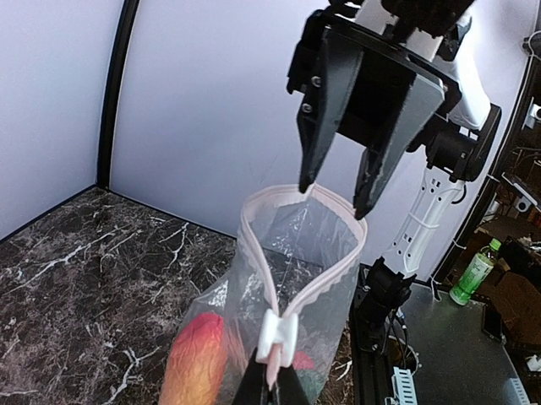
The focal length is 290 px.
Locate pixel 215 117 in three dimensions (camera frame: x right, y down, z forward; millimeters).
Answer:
(-113, -205, 665)

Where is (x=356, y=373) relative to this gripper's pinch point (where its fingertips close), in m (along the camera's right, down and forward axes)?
(0.156, 0.235, 0.325)

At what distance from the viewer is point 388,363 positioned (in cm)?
44.4

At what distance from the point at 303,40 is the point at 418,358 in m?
0.588

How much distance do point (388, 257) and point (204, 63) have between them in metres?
0.575

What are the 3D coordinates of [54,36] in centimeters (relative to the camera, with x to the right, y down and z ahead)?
(-42.2, -33.8, 41.2)

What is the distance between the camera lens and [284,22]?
558mm

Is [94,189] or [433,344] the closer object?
[433,344]

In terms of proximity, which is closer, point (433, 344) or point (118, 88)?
point (433, 344)

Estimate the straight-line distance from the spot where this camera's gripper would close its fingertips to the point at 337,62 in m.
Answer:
0.133

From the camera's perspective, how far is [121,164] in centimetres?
75.2

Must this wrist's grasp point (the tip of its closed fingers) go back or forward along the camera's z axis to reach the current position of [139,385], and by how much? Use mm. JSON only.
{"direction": "back", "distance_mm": 29}

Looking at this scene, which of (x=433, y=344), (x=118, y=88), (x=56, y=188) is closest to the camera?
(x=433, y=344)

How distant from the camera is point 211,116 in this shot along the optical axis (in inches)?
26.17

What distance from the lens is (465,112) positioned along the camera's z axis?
31.5 centimetres

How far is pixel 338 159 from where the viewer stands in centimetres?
65.8

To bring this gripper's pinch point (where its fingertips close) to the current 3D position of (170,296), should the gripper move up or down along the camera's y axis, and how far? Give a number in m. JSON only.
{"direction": "down", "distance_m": 0.108}

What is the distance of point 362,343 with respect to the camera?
0.469m

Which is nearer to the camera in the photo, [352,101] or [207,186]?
[352,101]

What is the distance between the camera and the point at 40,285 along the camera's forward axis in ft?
1.235

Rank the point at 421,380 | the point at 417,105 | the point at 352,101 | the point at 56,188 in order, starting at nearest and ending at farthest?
the point at 417,105, the point at 352,101, the point at 421,380, the point at 56,188

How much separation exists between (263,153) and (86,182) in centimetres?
49.8

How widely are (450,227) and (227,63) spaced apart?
706mm

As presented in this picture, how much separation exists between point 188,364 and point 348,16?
0.300 meters

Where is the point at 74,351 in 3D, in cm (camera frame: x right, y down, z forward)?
(-26.3, 20.7, 30.9)

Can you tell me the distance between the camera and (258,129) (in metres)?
0.661

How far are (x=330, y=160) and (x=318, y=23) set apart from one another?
53.2 centimetres
